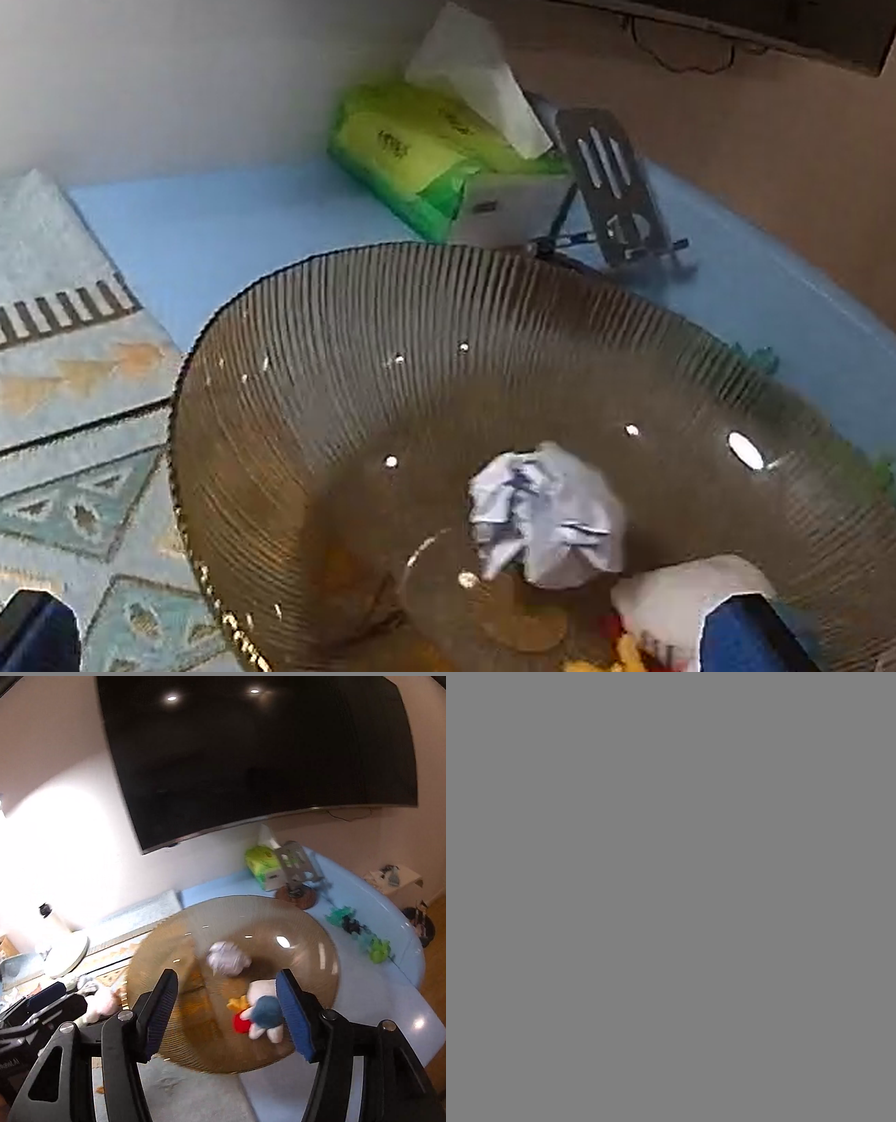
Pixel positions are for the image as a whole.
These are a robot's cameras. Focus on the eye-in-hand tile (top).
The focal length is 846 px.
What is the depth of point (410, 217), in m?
0.492
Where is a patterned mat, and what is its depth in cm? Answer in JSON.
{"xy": [64, 414], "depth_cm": 30.3}
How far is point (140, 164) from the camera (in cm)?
45.3
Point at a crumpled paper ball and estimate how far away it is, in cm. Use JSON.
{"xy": [547, 517], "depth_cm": 26.3}
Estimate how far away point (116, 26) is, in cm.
39.4
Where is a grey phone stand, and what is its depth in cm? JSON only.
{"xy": [604, 195], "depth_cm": 42.4}
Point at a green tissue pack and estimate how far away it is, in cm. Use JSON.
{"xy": [434, 140], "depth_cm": 47.5}
